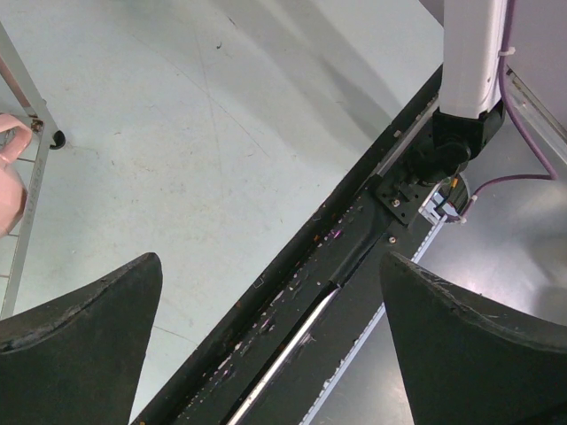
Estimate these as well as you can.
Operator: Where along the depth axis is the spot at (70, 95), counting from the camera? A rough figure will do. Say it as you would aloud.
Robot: forty-four centimetres
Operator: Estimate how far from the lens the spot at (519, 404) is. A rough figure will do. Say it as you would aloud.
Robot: seven centimetres
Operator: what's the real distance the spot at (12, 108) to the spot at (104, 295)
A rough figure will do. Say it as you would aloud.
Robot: forty-three centimetres
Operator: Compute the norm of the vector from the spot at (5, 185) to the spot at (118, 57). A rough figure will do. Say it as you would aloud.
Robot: twenty-four centimetres
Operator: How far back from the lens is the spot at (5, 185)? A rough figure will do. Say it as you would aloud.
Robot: thirty-one centimetres
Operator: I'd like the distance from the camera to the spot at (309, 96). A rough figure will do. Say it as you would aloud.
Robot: fifty-five centimetres
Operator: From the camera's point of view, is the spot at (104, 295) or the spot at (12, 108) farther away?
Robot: the spot at (12, 108)
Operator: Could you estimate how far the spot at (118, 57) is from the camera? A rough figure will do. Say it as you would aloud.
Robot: forty-seven centimetres
